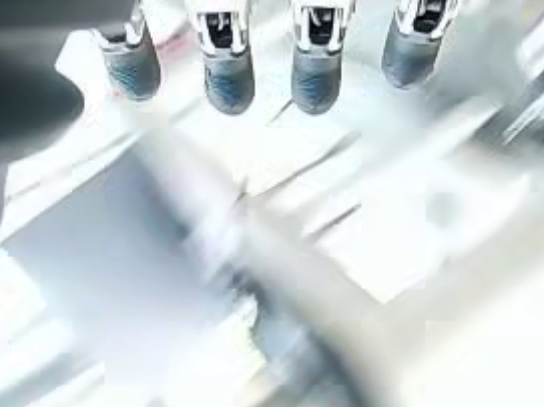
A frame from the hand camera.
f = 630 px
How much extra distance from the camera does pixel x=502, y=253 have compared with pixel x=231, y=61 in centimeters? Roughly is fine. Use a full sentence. Measured from the camera, pixel x=502, y=253 sits behind pixel x=231, y=61 by 31 cm.
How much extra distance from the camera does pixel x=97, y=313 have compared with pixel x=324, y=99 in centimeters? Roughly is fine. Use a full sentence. Measured from the camera, pixel x=97, y=313 sits behind pixel x=324, y=99 by 65 cm.
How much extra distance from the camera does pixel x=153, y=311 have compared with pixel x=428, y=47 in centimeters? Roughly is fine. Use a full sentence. Measured from the camera, pixel x=153, y=311 sits behind pixel x=428, y=47 by 71 cm.
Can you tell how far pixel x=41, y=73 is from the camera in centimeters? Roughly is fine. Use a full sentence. In camera coordinates, pixel x=41, y=73 has a depth of 6 cm.
